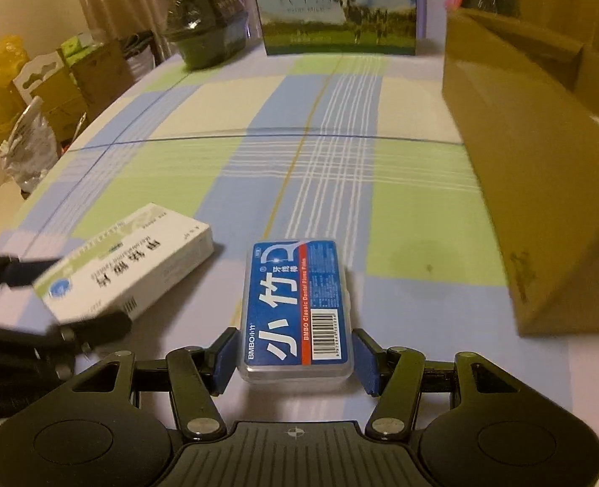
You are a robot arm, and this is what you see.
the point at 97,257 camera range: 177 mm
3D dist the point at 329,370 to the point at 489,287: 135 mm
the point at 148,405 camera range: 144 mm
depth of the point at 385,151: 291 mm
the point at 184,13-the point at 329,370 closer to camera: the point at 329,370
range to the point at 489,287: 184 mm
